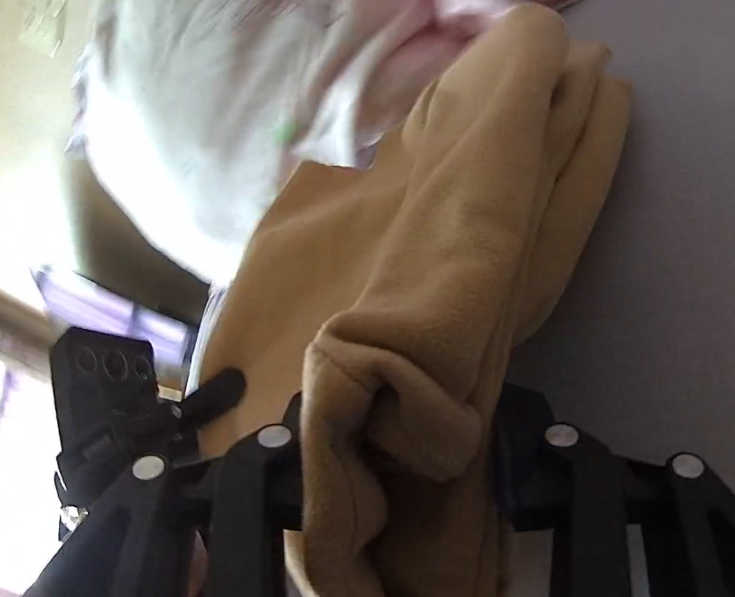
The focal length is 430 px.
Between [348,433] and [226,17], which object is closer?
[348,433]

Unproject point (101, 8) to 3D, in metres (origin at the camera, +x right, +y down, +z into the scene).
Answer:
(-0.253, -0.246, 0.266)

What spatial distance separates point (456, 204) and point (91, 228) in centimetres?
107.0

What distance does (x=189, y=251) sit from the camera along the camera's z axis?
513 millimetres

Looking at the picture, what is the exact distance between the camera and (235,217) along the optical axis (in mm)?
417

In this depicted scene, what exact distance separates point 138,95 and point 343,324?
0.358 m

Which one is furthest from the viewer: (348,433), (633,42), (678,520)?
(633,42)

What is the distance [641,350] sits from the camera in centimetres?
11.8

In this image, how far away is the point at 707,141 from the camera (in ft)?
0.366

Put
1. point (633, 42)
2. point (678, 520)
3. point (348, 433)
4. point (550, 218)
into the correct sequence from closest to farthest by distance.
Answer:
point (678, 520) → point (348, 433) → point (550, 218) → point (633, 42)

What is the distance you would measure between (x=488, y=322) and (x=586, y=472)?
1.46 inches

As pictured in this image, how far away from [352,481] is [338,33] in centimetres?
27.5

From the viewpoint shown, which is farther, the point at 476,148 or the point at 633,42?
the point at 633,42

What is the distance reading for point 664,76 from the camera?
5.23 inches

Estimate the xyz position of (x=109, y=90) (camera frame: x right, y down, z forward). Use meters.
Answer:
(-0.259, -0.190, 0.329)

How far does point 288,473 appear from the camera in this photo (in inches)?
3.27

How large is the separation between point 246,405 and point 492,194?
157 mm

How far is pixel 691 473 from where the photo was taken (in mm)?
61

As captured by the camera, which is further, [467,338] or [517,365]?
[517,365]

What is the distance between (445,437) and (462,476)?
0.016m

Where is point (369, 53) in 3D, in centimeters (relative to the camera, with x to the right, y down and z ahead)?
(-0.2, -16.4, 25.9)

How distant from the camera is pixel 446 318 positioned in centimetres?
8.4

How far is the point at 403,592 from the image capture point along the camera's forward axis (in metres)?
0.089
